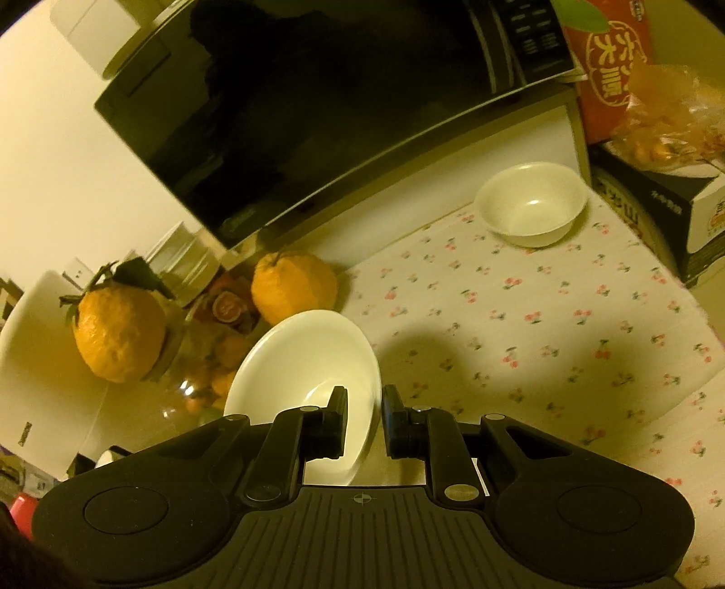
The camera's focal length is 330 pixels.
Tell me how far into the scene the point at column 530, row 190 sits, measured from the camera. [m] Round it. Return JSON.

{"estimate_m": 0.31}

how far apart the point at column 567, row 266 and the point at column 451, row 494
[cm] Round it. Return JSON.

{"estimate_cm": 28}

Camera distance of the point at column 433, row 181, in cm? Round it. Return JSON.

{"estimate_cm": 37}

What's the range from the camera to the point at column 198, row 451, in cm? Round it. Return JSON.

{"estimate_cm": 7}

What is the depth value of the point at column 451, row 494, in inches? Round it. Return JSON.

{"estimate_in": 2}

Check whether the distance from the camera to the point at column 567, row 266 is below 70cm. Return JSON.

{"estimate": true}

